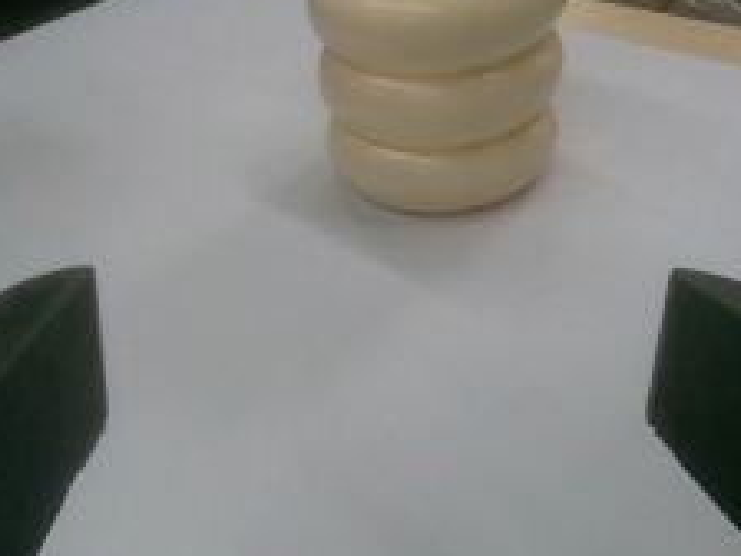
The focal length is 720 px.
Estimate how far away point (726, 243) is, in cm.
27.9
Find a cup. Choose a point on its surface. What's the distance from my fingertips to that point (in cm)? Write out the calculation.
Where the fingertips would meet: at (366, 296), depth ≈ 11.2 cm
Cup: at (441, 71), depth ≈ 27.0 cm
Ahead = object depth - fingertip depth = 27.0 - 11.2 = 15.8 cm
Right of the fingertips ≈ 4.1 cm
Down from the fingertips ≈ -7.5 cm
Distance = sqrt(ahead^2 + right^2 + down^2) = sqrt(15.8^2 + 4.1^2 + (-7.5)^2) = 18.0 cm
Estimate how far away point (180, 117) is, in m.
0.422
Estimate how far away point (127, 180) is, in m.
0.376
